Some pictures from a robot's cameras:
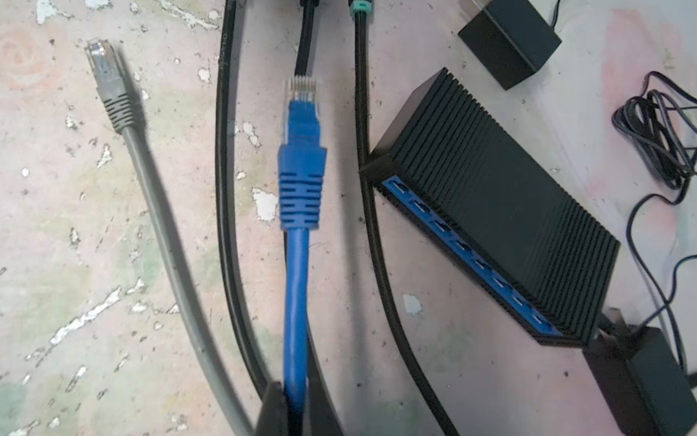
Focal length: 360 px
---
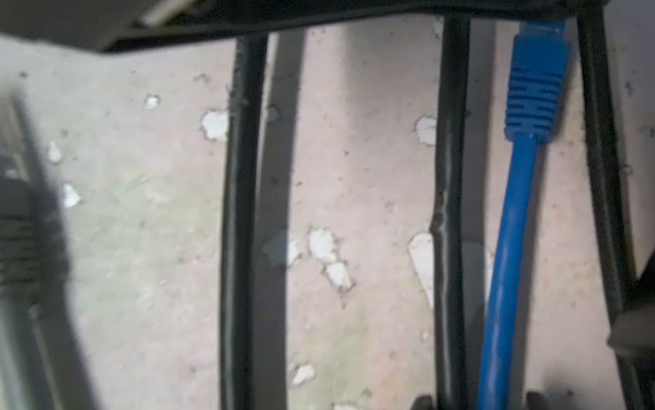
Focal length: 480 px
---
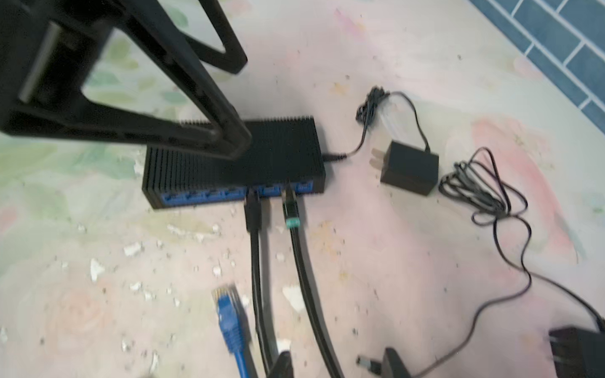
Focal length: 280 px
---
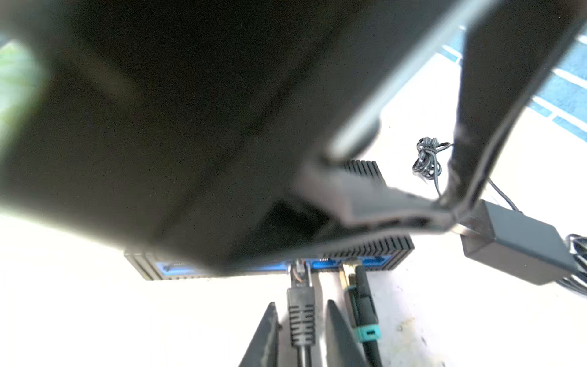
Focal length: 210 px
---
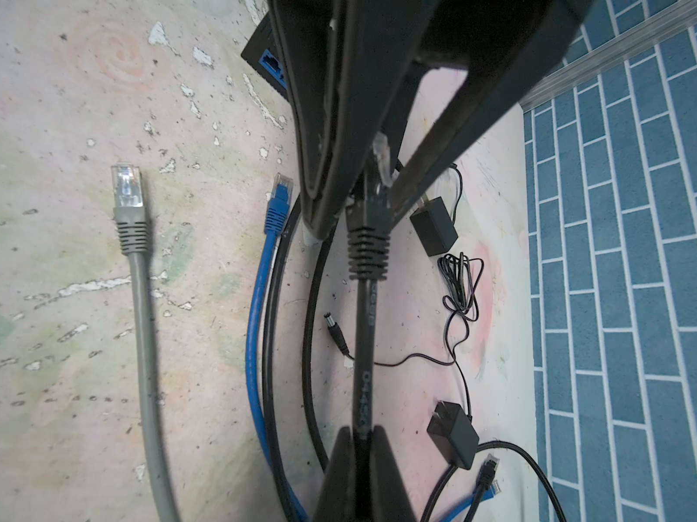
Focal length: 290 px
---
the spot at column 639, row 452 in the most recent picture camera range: 375 mm.
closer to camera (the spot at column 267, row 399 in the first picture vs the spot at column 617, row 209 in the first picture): The spot at column 267, row 399 in the first picture.
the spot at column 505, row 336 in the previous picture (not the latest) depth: 118 mm.
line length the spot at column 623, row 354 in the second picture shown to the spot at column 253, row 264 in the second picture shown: 79 mm.
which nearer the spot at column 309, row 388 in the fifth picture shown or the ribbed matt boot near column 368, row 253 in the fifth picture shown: The ribbed matt boot near column 368, row 253 in the fifth picture shown.
